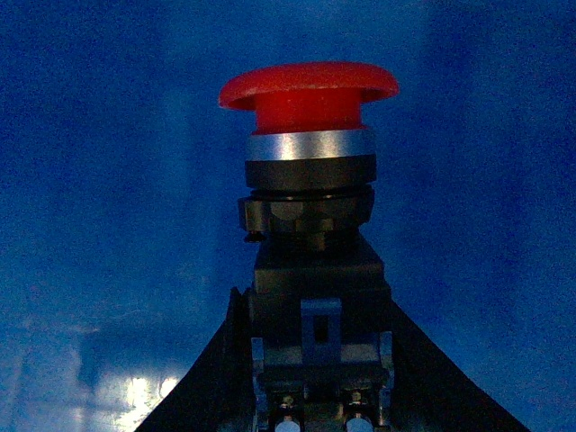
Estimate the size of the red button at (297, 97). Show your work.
Real size ≈ 3.9 cm
Endpoints: (220, 102), (397, 91)
Size in the image = √((397 − 220)² + (102 − 91)²) = 177 px
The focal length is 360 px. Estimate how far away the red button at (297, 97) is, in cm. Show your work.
Depth = focal length × real size ÷ size in the image = 360 × 3.9 ÷ 177 = 7.9 cm
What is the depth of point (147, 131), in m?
0.137
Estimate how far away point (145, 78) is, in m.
0.139
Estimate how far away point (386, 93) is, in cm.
7.9
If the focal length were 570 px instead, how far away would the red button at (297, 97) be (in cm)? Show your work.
Depth = focal length × real size ÷ size in the image = 570 × 3.9 ÷ 177 = 12.6 cm
